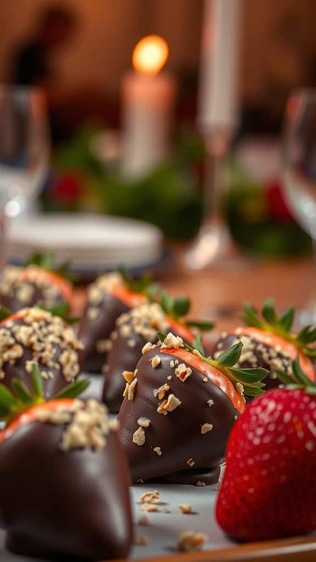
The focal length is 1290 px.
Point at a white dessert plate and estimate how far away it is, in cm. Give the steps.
Location: (86, 239)
Edges: (9, 234), (162, 245)
Span in pixels = √((162 − 9)² + (245 − 234)²) = 153 px
Physical span ≈ 15.5 cm
Depth = focal length × physical span / span in pixels = 1290 × 15.5 / 153 = 130.7 cm
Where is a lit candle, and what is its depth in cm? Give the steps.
Location: (147, 108)
Edges: (140, 176), (153, 35)
Span in pixels = √((153 − 140)² + (176 − 35)²) = 142 px
Physical span ≈ 18.2 cm
Depth = focal length × physical span / span in pixels = 1290 × 18.2 / 142 = 165.3 cm
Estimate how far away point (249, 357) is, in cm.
88.4
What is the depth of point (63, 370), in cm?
88.3
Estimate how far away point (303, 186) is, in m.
1.223
